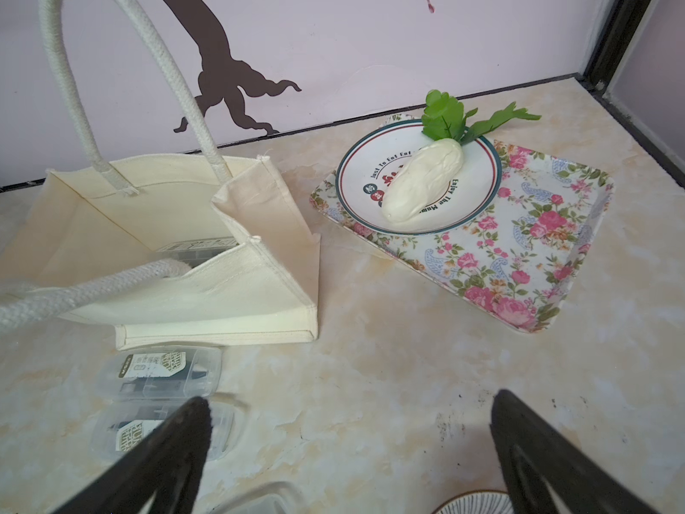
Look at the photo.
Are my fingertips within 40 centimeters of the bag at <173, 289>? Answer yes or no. Yes
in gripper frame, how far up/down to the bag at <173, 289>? 3.1 centimeters down
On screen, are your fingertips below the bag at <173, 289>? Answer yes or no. Yes
